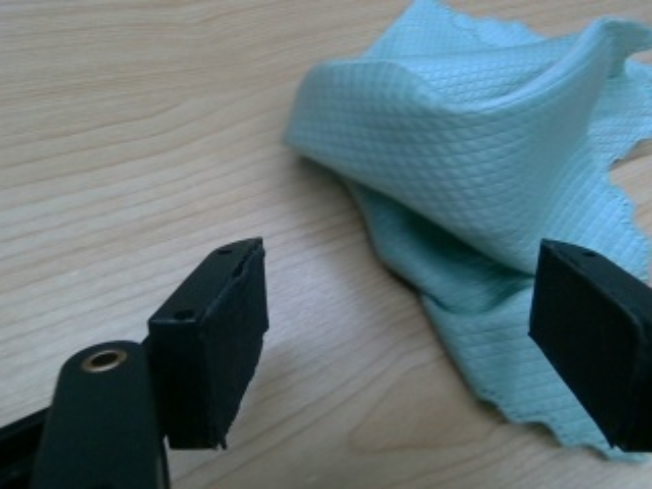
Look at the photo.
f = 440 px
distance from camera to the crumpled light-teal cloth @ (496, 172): 10.4cm
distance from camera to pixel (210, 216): 13.9cm
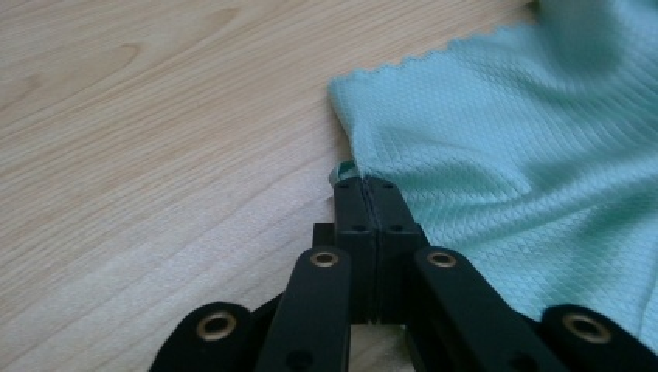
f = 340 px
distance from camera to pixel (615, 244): 9.4cm
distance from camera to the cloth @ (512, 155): 12.0cm
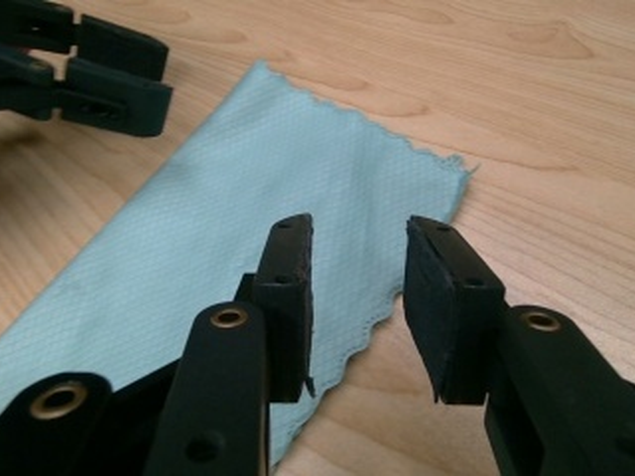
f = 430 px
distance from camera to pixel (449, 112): 18.9cm
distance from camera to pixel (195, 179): 19.9cm
